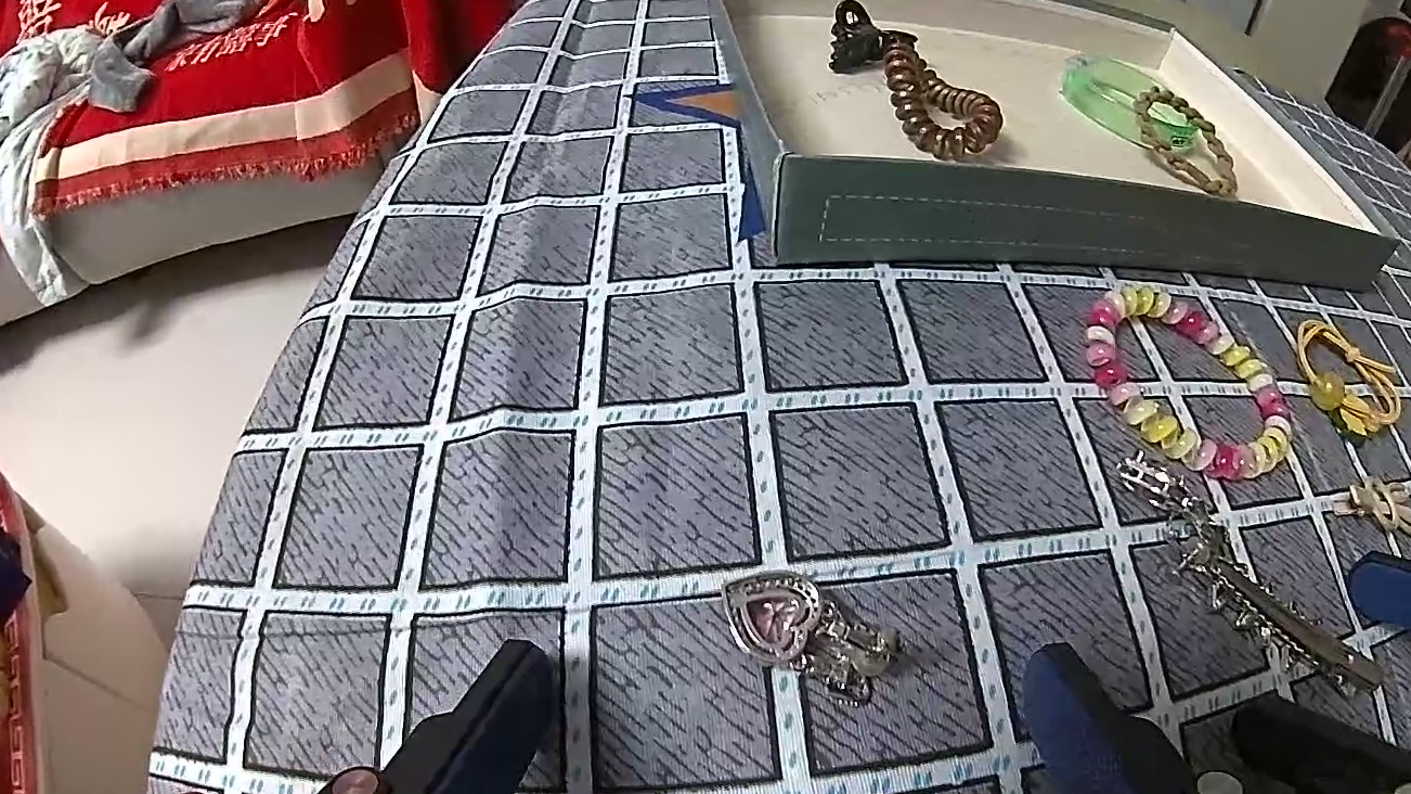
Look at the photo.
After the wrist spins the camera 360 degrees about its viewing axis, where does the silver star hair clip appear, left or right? right
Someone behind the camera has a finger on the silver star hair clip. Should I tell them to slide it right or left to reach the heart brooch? left
